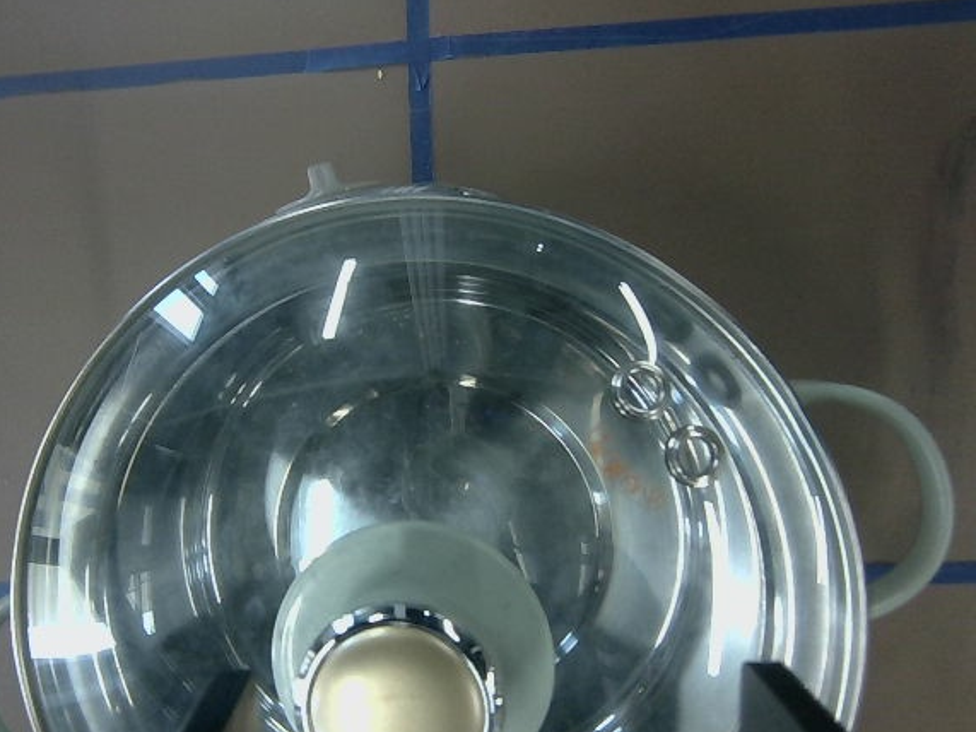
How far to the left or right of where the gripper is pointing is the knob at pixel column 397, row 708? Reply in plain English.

The arm's lateral step to align the jaws with the knob at pixel column 397, row 708 is 20 mm left.

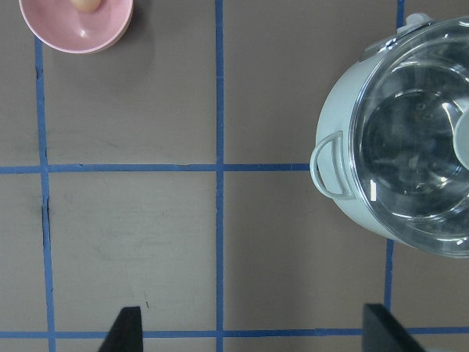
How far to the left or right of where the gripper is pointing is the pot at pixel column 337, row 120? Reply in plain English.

The arm's lateral step to align the jaws with the pot at pixel column 337, row 120 is 117 mm right.

